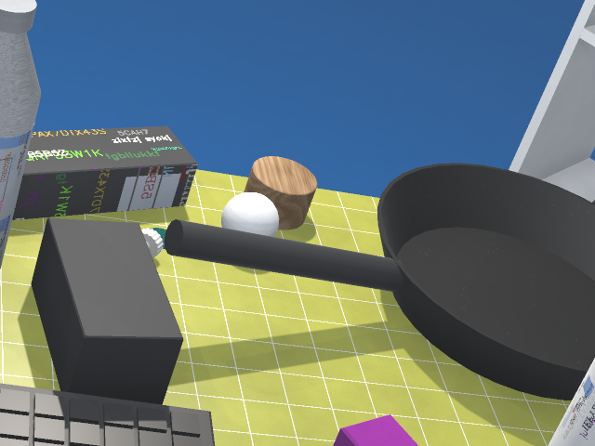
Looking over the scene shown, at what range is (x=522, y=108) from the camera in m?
3.329

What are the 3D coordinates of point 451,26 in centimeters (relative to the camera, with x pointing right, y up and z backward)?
(39.2, 50.0, -360.6)

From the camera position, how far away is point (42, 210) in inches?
36.77

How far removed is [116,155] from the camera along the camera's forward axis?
0.958 metres

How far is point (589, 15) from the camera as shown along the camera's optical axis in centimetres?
208.7

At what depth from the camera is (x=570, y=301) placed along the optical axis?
104.4 cm

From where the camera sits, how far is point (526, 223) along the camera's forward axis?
1.097 meters

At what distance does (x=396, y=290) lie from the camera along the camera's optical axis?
0.943m

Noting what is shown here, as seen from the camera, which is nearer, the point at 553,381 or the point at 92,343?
the point at 92,343

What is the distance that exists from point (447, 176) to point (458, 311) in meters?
0.129

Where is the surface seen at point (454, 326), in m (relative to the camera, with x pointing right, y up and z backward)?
(0.101, -0.067, -0.914)

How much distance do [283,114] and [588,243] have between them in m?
1.893

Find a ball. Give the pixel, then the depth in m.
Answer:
(251, 215), 0.955 m

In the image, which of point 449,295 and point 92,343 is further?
point 449,295

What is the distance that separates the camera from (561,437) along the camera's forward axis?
833 mm

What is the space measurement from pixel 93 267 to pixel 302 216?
23.2 centimetres

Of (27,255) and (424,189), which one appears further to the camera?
(424,189)

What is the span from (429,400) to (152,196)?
0.239 m

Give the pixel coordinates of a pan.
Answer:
(468,261)
